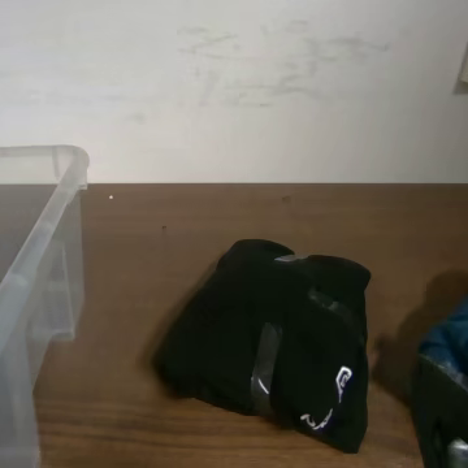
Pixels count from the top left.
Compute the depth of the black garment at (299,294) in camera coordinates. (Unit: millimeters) 308
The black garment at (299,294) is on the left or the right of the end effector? right
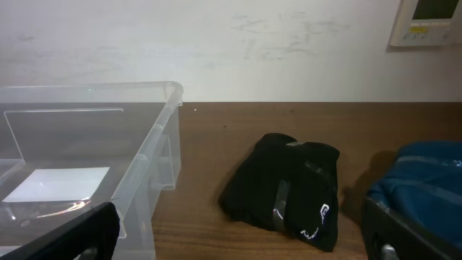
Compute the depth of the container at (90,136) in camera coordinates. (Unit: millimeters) 389
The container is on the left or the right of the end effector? left
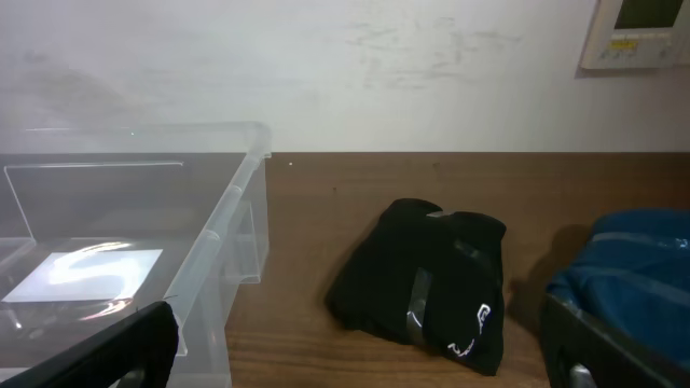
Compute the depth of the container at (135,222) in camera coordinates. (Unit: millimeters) 400
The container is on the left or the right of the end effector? left
